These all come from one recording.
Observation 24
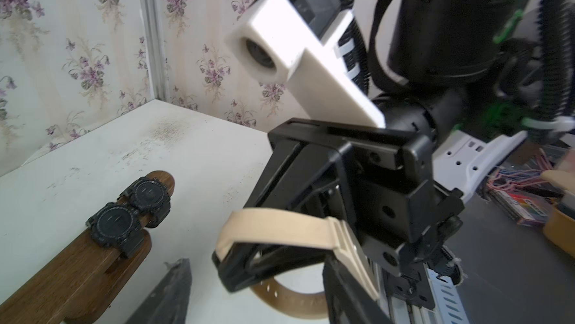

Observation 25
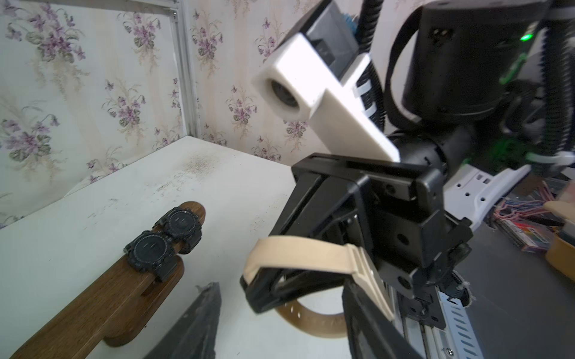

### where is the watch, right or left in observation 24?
left

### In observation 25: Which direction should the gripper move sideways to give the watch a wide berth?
right

